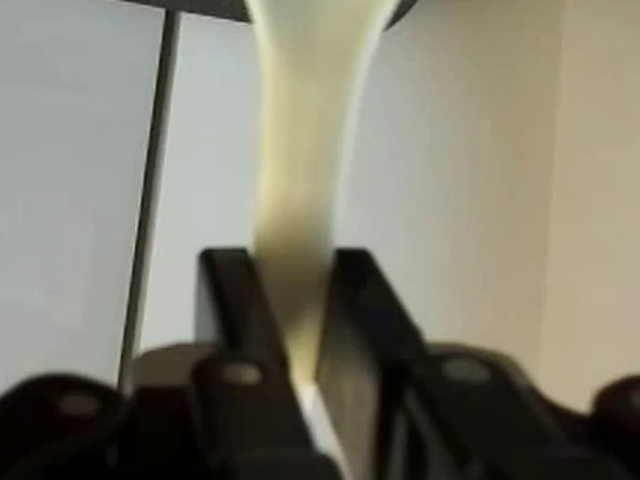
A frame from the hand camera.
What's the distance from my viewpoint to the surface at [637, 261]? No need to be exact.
approximately 5 ft
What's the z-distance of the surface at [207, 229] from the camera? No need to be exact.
approximately 5 ft
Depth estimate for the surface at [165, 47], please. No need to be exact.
approximately 5 ft
